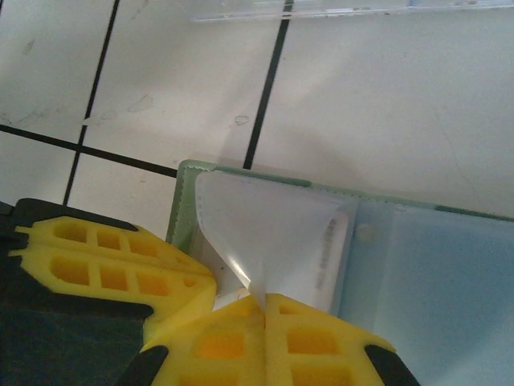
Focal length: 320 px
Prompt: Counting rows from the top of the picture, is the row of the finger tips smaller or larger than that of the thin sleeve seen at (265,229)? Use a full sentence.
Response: The row number is larger for the finger tips.

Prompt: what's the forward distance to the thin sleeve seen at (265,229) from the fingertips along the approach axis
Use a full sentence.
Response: Only counting the approach direction, the thin sleeve seen at (265,229) is forward of the fingertip plane by 31 mm.

